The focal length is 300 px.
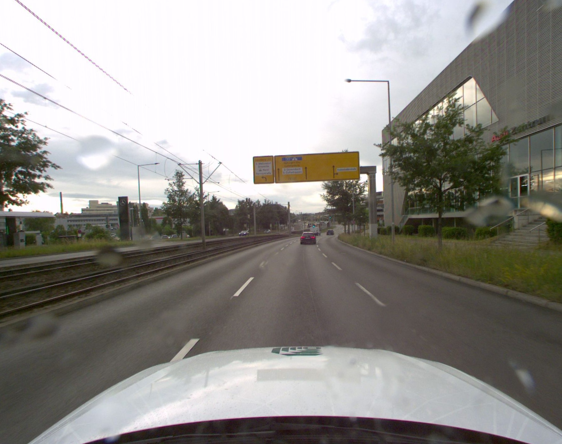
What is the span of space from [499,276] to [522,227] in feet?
45.1

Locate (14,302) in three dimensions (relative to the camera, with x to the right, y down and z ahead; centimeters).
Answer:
(-642, 193, 753)

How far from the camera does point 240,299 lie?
22.4ft

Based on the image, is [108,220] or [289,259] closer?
[289,259]

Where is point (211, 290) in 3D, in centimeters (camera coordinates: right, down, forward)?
(-181, 178, 794)

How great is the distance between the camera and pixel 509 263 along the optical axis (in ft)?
28.1

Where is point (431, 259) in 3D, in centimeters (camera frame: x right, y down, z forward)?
(612, 150, 1202)

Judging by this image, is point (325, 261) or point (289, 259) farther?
point (289, 259)

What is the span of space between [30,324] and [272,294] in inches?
179

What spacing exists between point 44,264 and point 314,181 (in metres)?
20.9

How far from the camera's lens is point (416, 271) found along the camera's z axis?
11380 millimetres

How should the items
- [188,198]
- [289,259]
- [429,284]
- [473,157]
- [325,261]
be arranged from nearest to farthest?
[429,284]
[473,157]
[325,261]
[289,259]
[188,198]

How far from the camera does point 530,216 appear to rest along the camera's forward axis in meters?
18.3

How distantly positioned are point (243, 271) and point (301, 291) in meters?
4.67

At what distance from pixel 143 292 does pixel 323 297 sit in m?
4.52

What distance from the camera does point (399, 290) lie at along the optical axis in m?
7.70

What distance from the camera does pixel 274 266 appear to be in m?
13.3

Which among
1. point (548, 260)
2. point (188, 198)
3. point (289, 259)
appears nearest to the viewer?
point (548, 260)

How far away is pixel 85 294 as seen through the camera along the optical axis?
8.08m

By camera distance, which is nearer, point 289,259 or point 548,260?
point 548,260

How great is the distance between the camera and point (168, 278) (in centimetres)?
1019

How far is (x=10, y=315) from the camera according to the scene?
5975mm

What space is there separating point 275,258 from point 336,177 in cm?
1382
